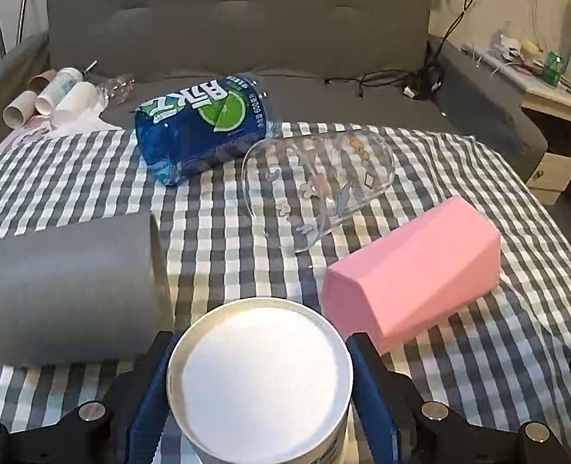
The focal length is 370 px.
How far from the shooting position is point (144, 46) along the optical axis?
2.919ft

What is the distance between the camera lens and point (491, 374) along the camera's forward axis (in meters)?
0.184

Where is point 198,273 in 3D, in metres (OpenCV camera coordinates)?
(-0.053, 0.025, 0.220)

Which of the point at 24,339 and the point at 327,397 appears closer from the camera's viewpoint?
the point at 327,397

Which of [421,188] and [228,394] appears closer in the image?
[228,394]

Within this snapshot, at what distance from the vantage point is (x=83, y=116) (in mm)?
759

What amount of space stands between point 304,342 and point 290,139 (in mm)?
264

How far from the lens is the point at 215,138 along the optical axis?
0.264 metres

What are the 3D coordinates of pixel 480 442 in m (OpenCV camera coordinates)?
(0.046, 0.047, 0.066)

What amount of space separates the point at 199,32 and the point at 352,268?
37.67 inches

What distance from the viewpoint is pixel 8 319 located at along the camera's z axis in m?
0.124

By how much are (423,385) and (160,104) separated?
25.1cm

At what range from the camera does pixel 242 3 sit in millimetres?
866

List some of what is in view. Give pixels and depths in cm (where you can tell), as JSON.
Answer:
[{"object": "grey cup", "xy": [66, 291], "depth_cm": 13.1}, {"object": "grey sofa", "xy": [239, 15], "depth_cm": 88.3}, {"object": "checked tablecloth", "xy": [246, 229], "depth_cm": 25.1}, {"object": "pink faceted cup", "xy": [413, 280], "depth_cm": 16.6}, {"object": "clear glass", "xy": [317, 190]}, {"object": "blue bottle pack", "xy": [204, 124], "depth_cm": 25.5}]

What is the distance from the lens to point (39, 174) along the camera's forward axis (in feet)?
0.928

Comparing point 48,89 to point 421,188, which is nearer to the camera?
point 421,188

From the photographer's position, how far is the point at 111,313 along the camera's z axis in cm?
13.6

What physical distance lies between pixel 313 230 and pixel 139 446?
0.202 metres
